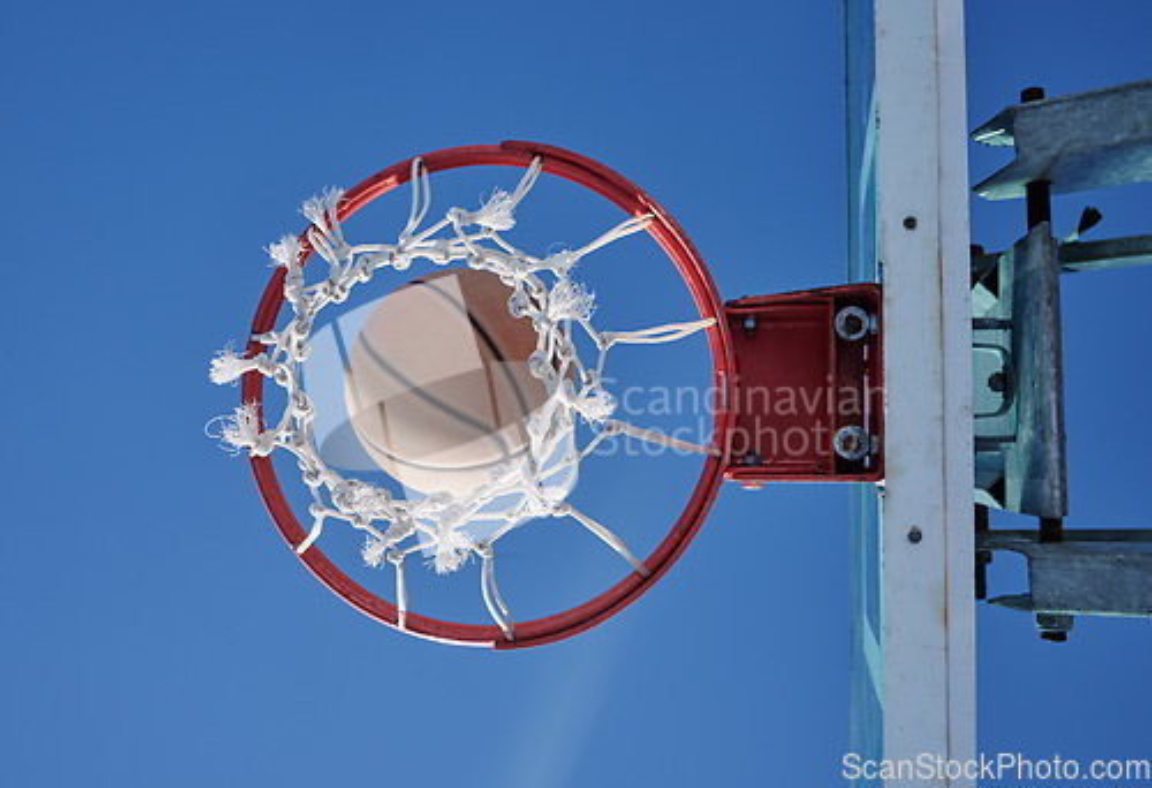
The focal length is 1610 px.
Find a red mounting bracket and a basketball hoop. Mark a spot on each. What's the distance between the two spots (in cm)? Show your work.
Red mounting bracket: at (807, 385), depth: about 156.1 cm
Basketball hoop: at (544, 365), depth: about 152.3 cm
Gap in the image plane: about 25.5 cm
Depth gap = 156.1 - 152.3 = 3.8 cm
Total distance = sqrt(gap in the image plane^2 + depth gap^2) = sqrt(25.5^2 + 3.8^2) = 25.8 cm
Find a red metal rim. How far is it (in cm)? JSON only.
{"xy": [720, 425], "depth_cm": 154.4}
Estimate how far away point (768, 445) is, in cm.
155.3
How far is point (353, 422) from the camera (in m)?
1.603
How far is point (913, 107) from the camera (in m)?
1.390
